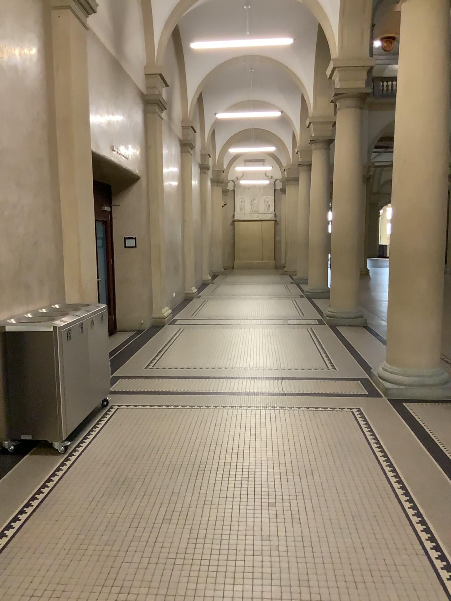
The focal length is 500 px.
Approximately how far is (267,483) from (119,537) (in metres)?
1.03

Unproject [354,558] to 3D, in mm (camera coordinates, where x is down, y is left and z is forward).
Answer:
(1338, -657, 2520)

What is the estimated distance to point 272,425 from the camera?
4.30m

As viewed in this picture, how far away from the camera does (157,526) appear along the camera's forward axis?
2820 mm

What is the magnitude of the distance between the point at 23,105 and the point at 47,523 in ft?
10.9

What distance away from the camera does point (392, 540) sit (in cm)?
266

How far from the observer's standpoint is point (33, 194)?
4469mm

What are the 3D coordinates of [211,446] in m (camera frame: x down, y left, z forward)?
(1.18, 0.10, 3.88)

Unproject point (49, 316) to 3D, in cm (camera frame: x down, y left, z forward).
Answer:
(20, 149, 423)

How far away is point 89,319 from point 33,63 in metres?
2.31

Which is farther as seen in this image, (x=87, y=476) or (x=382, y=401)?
(x=382, y=401)

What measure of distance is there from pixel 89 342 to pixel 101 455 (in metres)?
1.13

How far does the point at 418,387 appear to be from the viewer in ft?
16.0

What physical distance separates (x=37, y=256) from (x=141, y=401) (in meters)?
1.71

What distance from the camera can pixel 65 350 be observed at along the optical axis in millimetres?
3859

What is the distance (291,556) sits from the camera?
8.35ft

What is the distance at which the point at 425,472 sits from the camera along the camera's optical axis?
339 cm

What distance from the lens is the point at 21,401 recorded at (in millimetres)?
3836

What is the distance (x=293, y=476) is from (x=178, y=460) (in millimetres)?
849
